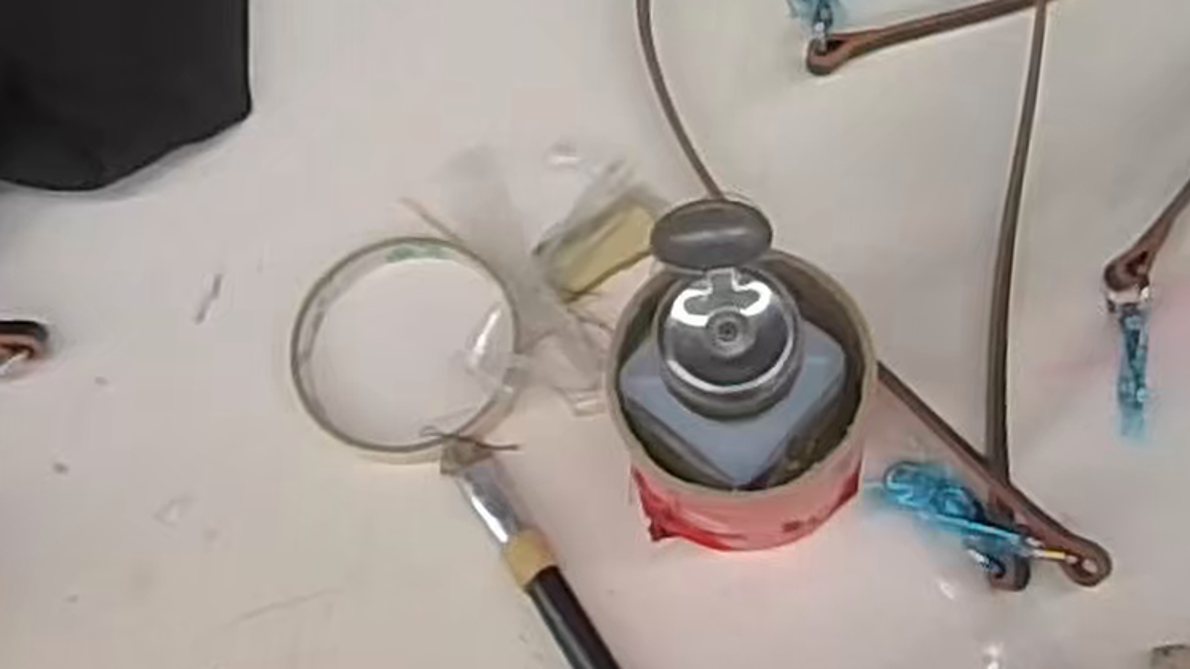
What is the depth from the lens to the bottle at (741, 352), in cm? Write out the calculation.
Opposite edges: (737, 198), (737, 552)
Real size across the line of sight ≈ 10.9 cm
Size in pixels = 552 - 198 = 354 px
Focal length ≈ 1250 px
Depth = focal length * real size / size in pixels = 1250 * 10.9 / 354 = 38.5 cm
